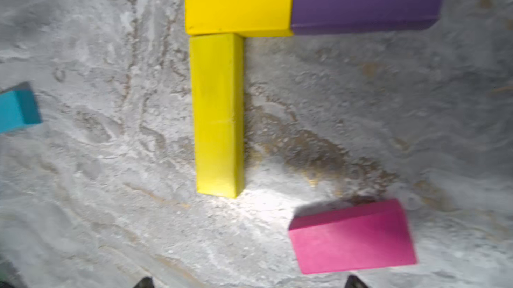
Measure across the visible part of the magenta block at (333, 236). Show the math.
Real size ≈ 6.0 cm
Edges: (291, 241), (409, 228)
Apparent size = √((409 - 291)² + (241 - 228)²) = 119 px
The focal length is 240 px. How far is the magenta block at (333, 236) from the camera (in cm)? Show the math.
Distance from the camera = focal length × real size / apparent size = 240 × 6.0 / 119 = 12.1 cm
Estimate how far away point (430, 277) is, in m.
0.129
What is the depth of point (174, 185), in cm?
18.2
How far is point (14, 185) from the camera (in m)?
0.266
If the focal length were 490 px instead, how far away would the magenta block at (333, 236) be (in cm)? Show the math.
Distance from the camera = focal length × real size / apparent size = 490 × 6.0 / 119 = 24.7 cm
